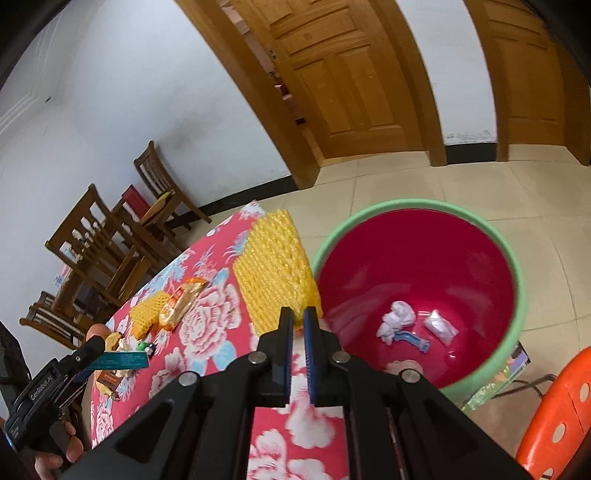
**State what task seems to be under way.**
The gripper seems to be clearing items from the table into the round tub.

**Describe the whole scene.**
A gripper reaches over a table with a red floral cloth, holding a yellow textured cloth or sponge-like item, with small packets and other items lying on the table. Beside the table is a round tub, pink inside with a green rim, holding a few crumpled scraps. Wooden chairs, brown wooden doors, white walls and a beige tiled floor are in the background.

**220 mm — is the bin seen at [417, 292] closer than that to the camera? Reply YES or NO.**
NO

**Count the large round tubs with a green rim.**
One tub.

